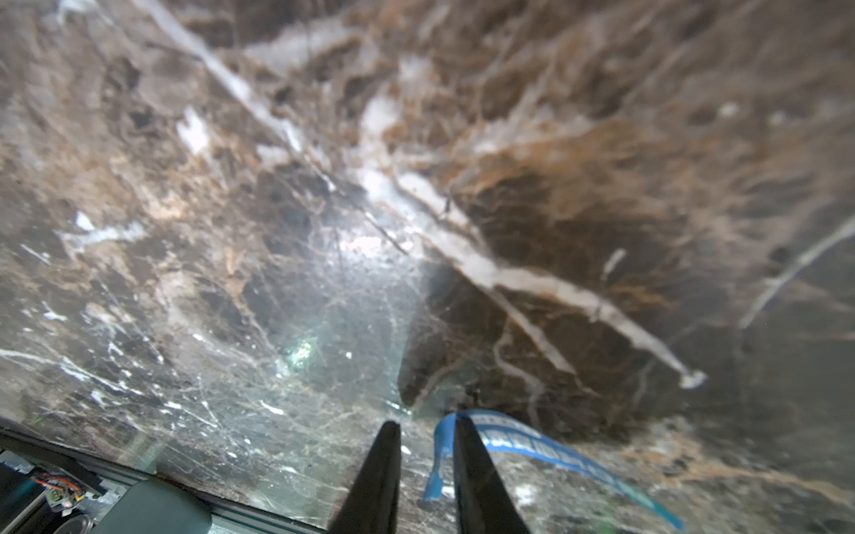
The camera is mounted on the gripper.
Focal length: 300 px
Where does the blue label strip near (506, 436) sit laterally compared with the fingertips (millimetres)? 22 right
